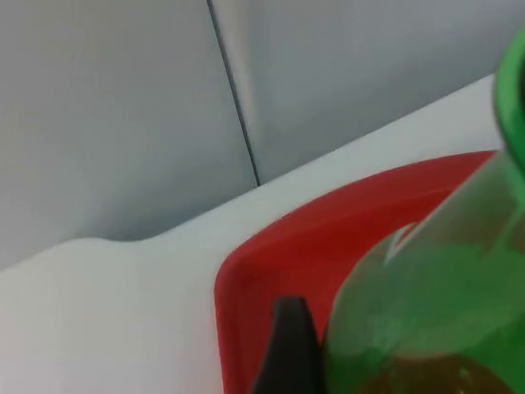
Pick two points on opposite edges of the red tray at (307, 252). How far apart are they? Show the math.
Actual size ≈ 16.7 cm
Edge pixels: (218, 339), (452, 155)
Size in pixels = √((452 − 218)² + (339 − 155)²) = 298 px
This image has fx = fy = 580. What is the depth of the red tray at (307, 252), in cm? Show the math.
Distance = focal length × actual size ÷ size in pixels = 580 × 16.7 ÷ 298 = 32.5 cm
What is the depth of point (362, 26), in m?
0.36
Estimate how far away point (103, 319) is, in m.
0.34
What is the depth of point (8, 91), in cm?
28.8
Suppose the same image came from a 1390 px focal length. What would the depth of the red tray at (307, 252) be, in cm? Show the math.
Distance = focal length × actual size ÷ size in pixels = 1390 × 16.7 ÷ 298 = 77.9 cm
